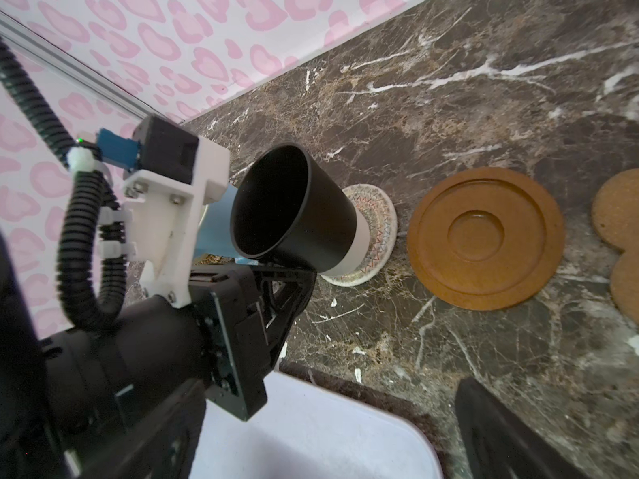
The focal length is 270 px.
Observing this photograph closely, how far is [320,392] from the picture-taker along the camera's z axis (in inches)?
10.38

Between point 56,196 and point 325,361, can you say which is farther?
point 56,196

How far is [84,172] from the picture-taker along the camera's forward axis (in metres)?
0.122

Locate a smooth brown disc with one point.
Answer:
(484, 237)

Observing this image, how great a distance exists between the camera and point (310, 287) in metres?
0.227

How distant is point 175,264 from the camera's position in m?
0.145

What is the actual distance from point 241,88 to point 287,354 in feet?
1.624

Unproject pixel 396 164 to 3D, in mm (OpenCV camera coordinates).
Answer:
(82, -74, 286)

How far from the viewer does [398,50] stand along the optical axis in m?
0.328

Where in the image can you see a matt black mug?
(290, 209)

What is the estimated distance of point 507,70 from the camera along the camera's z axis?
24.2 centimetres

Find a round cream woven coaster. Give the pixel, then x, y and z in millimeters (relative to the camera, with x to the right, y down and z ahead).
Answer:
[378,231], at (59, -7, 270)

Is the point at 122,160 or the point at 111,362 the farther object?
the point at 122,160

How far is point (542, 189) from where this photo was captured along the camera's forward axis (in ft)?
0.631

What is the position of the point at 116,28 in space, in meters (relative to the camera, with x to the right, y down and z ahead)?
(-0.370, -0.363, 0.509)

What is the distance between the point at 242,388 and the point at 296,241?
0.302 ft

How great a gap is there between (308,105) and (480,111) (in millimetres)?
241

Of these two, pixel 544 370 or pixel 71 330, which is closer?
pixel 71 330

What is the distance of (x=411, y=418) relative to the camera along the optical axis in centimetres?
21.5

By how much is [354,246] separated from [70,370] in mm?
190
